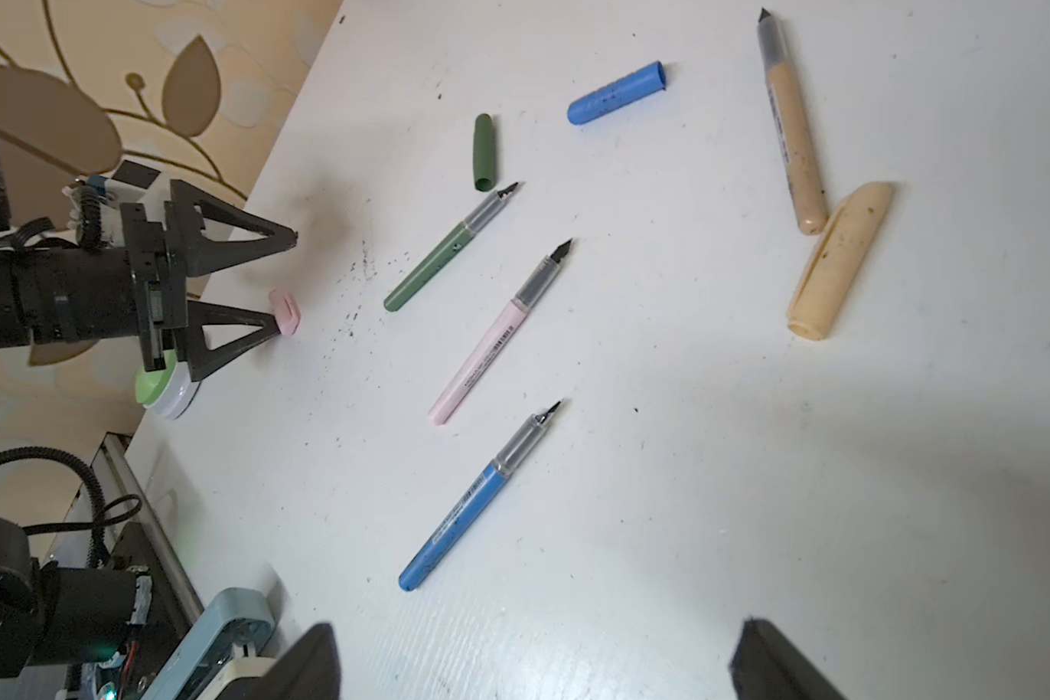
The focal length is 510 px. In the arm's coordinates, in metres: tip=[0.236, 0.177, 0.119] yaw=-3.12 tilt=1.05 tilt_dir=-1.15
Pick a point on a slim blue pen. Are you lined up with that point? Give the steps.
Slim blue pen: pixel (498, 472)
Spot straight below the gripper: (715, 639)
Offset right in the picture ≈ -0.093 m
Offset up in the picture ≈ 0.068 m
Picture right, in the arm's axes = (cos(yaw), sin(yaw)) = (cos(-3.12), sin(-3.12)) = (-1.000, -0.022)
Picture up, in the arm's axes = (-sin(yaw), cos(yaw)) = (0.022, -1.000)
Move = offset right · picture right + offset up · picture up = -0.093 · (-1.000, -0.022) + 0.068 · (0.022, -1.000) = (0.094, -0.066) m
Target = tip + move = (0.236, 0.177) + (0.094, -0.066) = (0.330, 0.111) m
Length of the move = √(0.094² + (-0.066)²) = 0.115 m
Lined up (within 0.02 m)? 0.115 ≥ 0.02, so no
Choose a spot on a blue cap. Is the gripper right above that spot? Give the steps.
Blue cap: pixel (646, 79)
Spot straight below the gripper: (715, 639)
Offset right in the picture ≈ 0.007 m (as if seen from straight overhead; perspective puts the point's pixel left of the landing spot)
Offset up in the picture ≈ 0.251 m
Picture right, in the arm's axes = (cos(yaw), sin(yaw)) = (cos(-3.12), sin(-3.12)) = (-1.000, -0.022)
Picture up, in the arm's axes = (-sin(yaw), cos(yaw)) = (0.022, -1.000)
Move = offset right · picture right + offset up · picture up = 0.007 · (-1.000, -0.022) + 0.251 · (0.022, -1.000) = (-0.001, -0.251) m
Target = tip + move = (0.236, 0.177) + (-0.001, -0.251) = (0.235, -0.074) m
Length of the move = √((-0.001)² + (-0.251)²) = 0.251 m
Lined up (within 0.02 m)? 0.251 ≥ 0.02, so no
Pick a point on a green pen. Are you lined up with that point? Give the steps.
Green pen: pixel (493, 204)
Spot straight below the gripper: (715, 639)
Offset right in the picture ≈ -0.100 m
Offset up in the picture ≈ 0.229 m
Picture right, in the arm's axes = (cos(yaw), sin(yaw)) = (cos(-3.12), sin(-3.12)) = (-1.000, -0.022)
Picture up, in the arm's axes = (-sin(yaw), cos(yaw)) = (0.022, -1.000)
Move = offset right · picture right + offset up · picture up = -0.100 · (-1.000, -0.022) + 0.229 · (0.022, -1.000) = (0.105, -0.227) m
Target = tip + move = (0.236, 0.177) + (0.105, -0.227) = (0.341, -0.050) m
Length of the move = √(0.105² + (-0.227)²) = 0.250 m
Lined up (within 0.02 m)? 0.250 ≥ 0.02, so no
